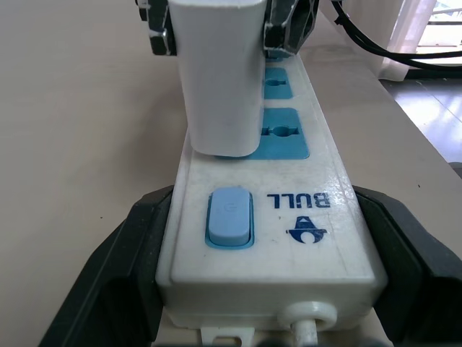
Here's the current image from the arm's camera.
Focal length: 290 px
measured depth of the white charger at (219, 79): 7.6 centimetres
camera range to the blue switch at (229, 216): 7.8 centimetres
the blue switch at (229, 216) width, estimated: 1.2 centimetres
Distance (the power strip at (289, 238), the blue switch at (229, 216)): 1.7 centimetres
